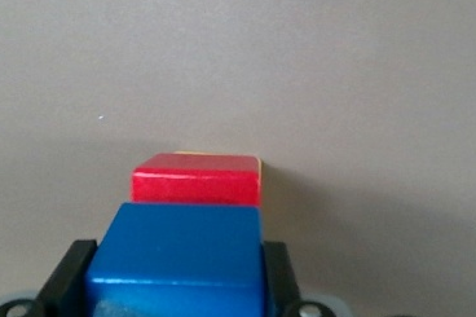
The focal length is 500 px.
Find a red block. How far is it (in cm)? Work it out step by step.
Position in the image: (173, 176)
Endpoints: (132, 177), (260, 180)
Span in pixels = sqrt((260 - 132)^2 + (180 - 177)^2) = 128 px
Physical span: about 4.8 cm
Depth = focal length * physical span / span in pixels = 500 * 4.8 / 128 = 18.8 cm
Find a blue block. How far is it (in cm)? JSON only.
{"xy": [176, 272], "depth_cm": 13.9}
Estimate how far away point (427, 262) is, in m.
0.27
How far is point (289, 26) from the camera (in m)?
0.28
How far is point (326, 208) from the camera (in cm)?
27.9
